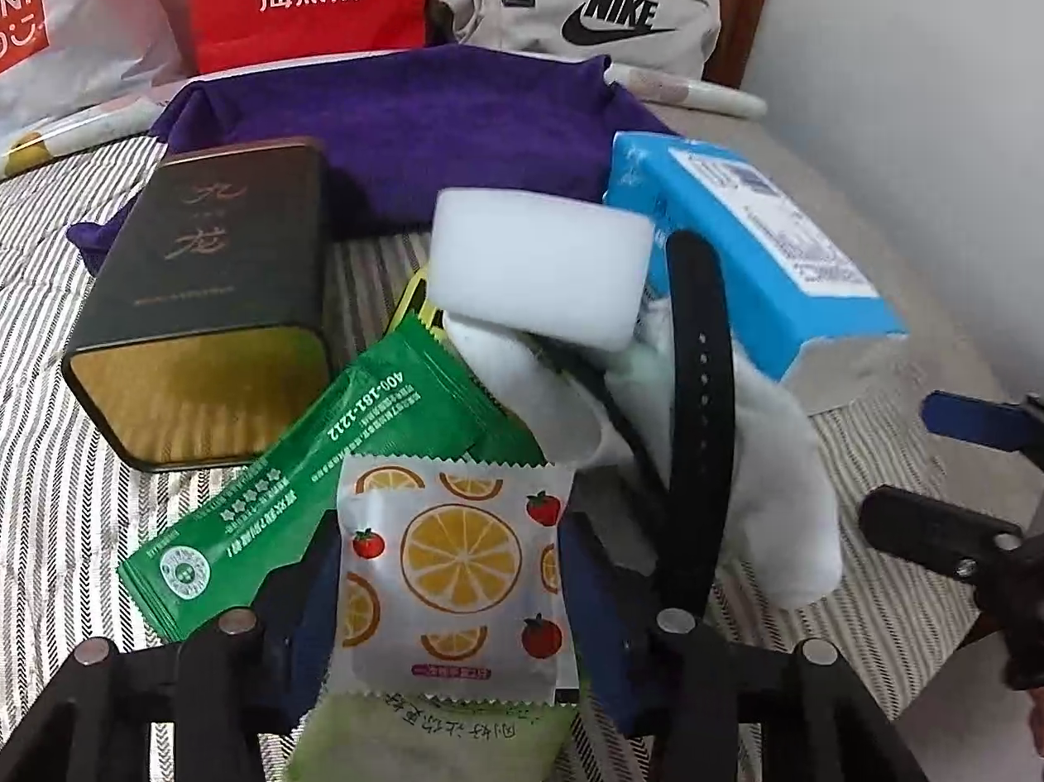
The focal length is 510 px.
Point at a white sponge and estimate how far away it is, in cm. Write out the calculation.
Location: (536, 268)
Opposite edges: (430, 243), (644, 286)
Span in the image = √((644 − 430)² + (286 − 243)²) = 218 px
Real span ≈ 4.9 cm
Distance = focal length × real span ÷ span in the image = 510 × 4.9 ÷ 218 = 11.5 cm
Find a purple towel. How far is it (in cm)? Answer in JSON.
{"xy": [414, 135], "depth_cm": 31.7}
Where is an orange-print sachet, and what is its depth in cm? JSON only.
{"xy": [456, 565], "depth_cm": 10.9}
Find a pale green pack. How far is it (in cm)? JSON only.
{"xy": [432, 770], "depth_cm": 9.2}
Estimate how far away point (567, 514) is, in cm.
11.4
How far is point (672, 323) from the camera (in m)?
0.137
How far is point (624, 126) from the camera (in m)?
0.338
